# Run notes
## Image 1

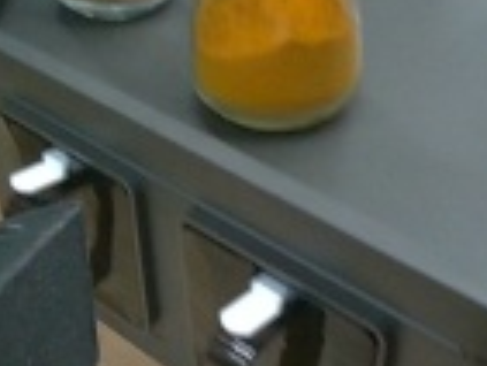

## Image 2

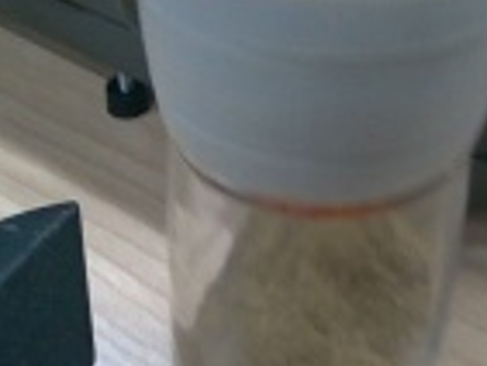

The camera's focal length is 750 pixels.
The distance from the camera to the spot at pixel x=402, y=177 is 98 mm.
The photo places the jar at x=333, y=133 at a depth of 90 mm.
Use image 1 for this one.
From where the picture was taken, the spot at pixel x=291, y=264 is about 215 mm away.
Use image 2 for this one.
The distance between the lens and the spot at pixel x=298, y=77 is 85 mm.
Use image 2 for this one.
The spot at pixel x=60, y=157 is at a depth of 243 mm.
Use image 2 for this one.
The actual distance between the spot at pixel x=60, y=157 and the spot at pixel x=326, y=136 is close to 166 mm.
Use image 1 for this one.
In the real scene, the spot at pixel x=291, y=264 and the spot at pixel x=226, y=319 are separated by 24 mm, point to point.
